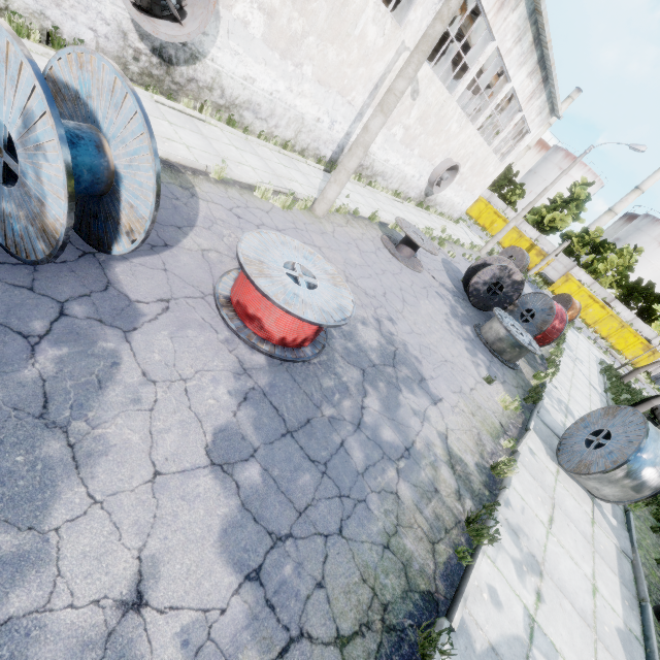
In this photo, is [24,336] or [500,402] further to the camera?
[500,402]

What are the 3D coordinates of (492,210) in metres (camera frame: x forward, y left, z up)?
(40.12, -19.75, 14.48)

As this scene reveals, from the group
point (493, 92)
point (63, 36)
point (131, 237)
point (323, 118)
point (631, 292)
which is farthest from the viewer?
point (631, 292)

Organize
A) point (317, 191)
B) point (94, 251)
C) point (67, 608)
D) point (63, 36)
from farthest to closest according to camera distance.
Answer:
1. point (317, 191)
2. point (63, 36)
3. point (94, 251)
4. point (67, 608)

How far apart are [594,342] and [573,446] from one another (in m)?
25.2

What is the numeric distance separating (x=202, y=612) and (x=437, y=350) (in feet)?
23.7

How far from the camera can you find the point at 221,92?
1010 centimetres

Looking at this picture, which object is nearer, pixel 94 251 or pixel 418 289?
pixel 94 251

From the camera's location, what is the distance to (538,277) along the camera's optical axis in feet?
123

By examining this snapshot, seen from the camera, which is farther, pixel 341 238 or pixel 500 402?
pixel 341 238

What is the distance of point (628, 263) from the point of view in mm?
40062

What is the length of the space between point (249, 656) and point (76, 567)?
145cm

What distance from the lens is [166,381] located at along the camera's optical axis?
3654 mm

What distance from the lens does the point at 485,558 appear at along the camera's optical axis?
4.62 metres

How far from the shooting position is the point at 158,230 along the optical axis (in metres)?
5.29

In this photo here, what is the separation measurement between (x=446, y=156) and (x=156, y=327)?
70.7 feet

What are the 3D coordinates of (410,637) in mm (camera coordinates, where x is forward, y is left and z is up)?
(3326, -816, -3103)

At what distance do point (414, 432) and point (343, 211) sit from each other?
27.9 ft

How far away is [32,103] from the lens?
2633 millimetres

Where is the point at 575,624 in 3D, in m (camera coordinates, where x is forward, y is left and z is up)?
(4.79, -3.57, -4.27)

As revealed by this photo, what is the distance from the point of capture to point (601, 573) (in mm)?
6023

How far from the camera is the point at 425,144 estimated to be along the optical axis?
18.2 m

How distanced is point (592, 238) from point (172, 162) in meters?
54.3
